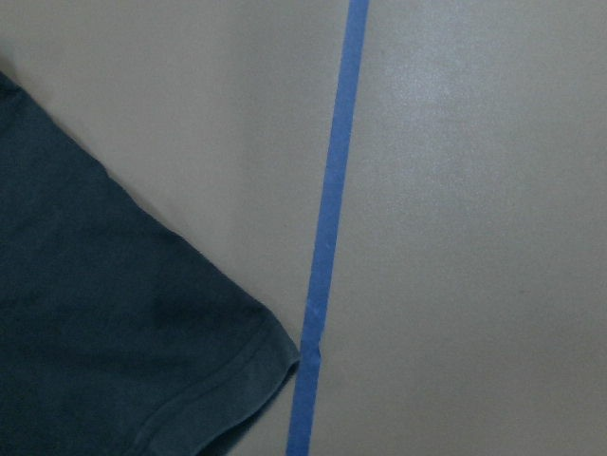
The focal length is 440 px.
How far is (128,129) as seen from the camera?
0.759 feet

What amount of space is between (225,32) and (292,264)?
0.429 ft

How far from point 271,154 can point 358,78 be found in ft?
0.193

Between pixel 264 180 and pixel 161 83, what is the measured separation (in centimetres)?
7.9

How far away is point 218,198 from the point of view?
0.219 m

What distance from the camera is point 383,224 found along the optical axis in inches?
8.18

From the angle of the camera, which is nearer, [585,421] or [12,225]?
[585,421]

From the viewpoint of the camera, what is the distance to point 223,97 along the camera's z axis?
0.229m

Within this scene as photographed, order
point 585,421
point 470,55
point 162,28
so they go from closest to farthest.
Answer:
point 585,421
point 470,55
point 162,28

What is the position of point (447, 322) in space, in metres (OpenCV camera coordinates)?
(0.064, 0.043, 0.197)

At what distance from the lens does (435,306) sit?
0.198m

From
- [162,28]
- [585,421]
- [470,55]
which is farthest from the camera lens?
[162,28]

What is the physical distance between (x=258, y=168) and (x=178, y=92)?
0.062 meters

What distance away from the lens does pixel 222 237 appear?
215 mm

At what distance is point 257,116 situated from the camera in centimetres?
22.5

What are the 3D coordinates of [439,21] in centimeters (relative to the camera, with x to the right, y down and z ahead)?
(6.9, -10.5, 22.5)

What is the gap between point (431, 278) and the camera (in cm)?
20.1

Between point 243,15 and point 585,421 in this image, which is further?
point 243,15

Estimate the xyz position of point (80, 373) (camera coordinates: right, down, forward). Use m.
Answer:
(-0.104, 0.068, 0.203)

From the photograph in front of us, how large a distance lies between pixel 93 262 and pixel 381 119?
159 millimetres

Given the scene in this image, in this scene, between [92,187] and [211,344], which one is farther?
[92,187]

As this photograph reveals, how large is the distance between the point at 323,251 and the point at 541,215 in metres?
0.101

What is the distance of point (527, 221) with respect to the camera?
0.660 feet
